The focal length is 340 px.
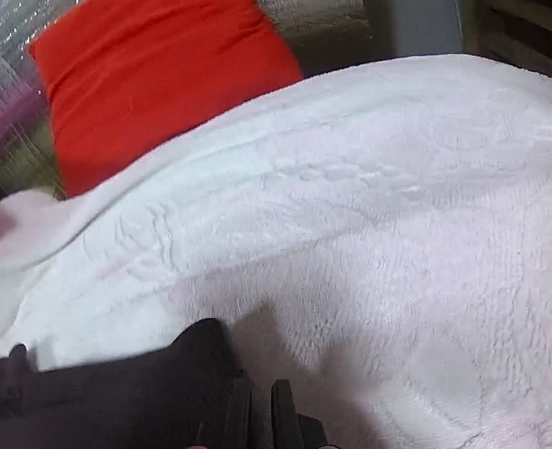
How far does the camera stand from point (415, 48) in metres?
0.644

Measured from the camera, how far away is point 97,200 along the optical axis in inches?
14.35

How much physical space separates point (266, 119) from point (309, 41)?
382mm

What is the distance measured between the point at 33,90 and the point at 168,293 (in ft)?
2.190

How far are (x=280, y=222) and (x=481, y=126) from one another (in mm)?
174

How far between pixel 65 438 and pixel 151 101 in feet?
1.365

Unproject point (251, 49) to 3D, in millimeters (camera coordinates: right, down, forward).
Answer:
(-30, -245, 423)

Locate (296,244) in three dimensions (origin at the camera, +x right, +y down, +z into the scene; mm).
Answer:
(12, 12, 199)

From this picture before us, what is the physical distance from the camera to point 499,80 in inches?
10.25

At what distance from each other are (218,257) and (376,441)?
0.480 feet

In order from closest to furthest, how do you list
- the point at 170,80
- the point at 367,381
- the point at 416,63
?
the point at 367,381, the point at 416,63, the point at 170,80

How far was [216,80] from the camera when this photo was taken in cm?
42.2

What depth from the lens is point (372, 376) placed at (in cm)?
13.1

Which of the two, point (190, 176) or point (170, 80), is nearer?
point (190, 176)

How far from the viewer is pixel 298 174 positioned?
24.8 cm

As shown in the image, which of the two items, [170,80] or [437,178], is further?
[170,80]

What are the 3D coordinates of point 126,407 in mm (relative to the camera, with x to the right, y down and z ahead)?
(-76, 90, 140)

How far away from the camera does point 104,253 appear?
28.2 cm

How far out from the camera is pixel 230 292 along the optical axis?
191 millimetres

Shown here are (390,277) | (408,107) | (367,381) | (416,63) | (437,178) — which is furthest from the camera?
(416,63)

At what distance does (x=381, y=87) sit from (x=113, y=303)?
1.015 ft

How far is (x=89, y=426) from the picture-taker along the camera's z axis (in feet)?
0.449

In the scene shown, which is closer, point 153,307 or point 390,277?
point 390,277
